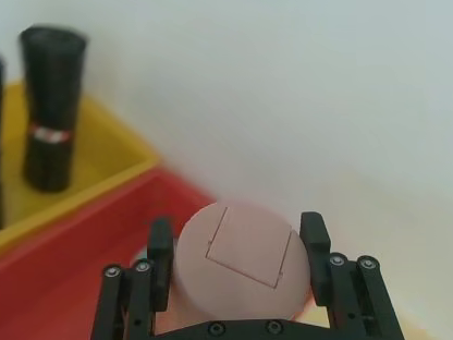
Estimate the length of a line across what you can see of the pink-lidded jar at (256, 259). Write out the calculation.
True size ≈ 4.4 cm
Opposite edges: (173, 269), (306, 254)
Size in the image = √((306 - 173)² + (269 - 254)²) = 134 px
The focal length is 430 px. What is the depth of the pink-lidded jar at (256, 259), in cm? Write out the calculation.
Depth = focal length × true size / size in the image = 430 × 4.4 / 134 = 14.1 cm
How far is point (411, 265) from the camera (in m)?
0.313
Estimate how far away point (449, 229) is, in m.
0.286
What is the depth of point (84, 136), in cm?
44.3
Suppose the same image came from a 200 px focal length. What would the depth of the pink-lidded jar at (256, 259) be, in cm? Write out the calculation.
Depth = focal length × true size / size in the image = 200 × 4.4 / 134 = 6.6 cm
